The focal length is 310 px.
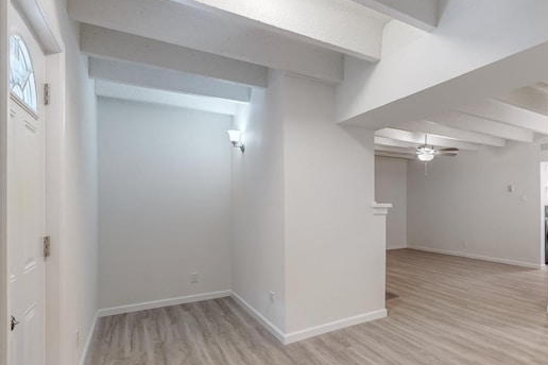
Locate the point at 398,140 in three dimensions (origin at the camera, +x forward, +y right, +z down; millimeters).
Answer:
(5481, 2246, -756)

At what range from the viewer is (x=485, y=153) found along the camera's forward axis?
21.1 ft

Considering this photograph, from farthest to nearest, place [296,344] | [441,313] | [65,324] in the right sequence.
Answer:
[441,313], [296,344], [65,324]

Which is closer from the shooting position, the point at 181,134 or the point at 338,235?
the point at 338,235

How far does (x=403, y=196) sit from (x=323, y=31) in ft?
22.4

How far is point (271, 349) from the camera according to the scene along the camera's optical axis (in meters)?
2.72

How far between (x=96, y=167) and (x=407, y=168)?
7251mm

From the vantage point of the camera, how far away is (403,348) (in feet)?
8.77

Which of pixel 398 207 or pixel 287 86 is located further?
pixel 398 207

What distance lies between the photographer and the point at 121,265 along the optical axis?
3692 mm

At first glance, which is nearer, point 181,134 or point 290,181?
point 290,181

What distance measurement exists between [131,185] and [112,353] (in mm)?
1812

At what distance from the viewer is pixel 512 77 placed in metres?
1.91

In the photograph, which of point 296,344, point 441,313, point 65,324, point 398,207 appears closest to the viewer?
point 65,324

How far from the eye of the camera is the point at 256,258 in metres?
3.45

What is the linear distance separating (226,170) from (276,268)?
1782 mm

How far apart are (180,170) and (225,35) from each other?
83.1 inches

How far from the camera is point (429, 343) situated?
2.76m

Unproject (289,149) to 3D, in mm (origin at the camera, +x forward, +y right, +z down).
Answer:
(2854, 145, -312)

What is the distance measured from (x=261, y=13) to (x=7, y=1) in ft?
4.42

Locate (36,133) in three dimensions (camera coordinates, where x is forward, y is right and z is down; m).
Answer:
(1.56, -1.18, -0.25)

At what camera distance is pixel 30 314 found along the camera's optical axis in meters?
1.47

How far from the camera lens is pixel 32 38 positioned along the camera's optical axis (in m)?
1.47
